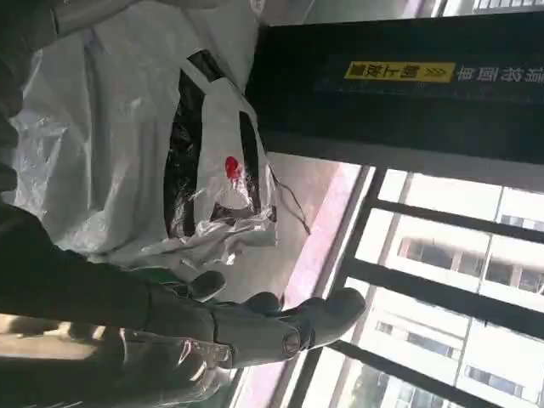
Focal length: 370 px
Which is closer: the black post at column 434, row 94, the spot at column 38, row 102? Pretty sure it's the spot at column 38, row 102.
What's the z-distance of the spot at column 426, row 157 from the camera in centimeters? Maybe 28.4 cm.
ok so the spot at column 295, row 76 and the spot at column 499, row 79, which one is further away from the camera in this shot The spot at column 295, row 76.
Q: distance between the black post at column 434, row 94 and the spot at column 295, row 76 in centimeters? Approximately 13.9 cm.
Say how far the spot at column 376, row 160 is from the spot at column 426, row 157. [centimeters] I'd say 4.2 cm.
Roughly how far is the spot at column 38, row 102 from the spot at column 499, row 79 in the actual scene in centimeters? ~32.6 cm
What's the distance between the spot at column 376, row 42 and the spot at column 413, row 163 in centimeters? Looks like 13.3 cm.
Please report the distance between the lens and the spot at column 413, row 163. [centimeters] Roughly 29.5 cm.
